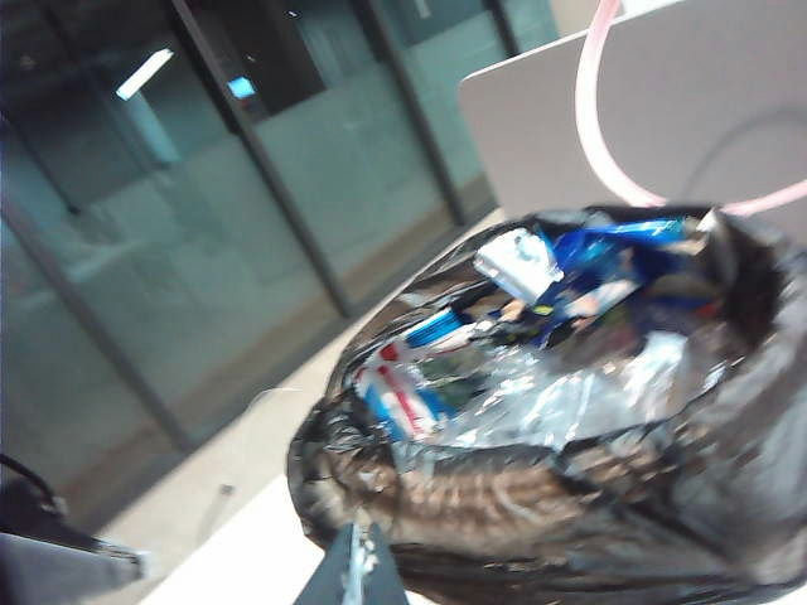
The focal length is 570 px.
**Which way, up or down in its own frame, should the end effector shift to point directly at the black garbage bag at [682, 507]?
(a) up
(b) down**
b

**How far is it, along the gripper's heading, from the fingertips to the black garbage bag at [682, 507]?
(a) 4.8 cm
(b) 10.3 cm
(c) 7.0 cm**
c

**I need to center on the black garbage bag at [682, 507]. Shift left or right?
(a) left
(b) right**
b

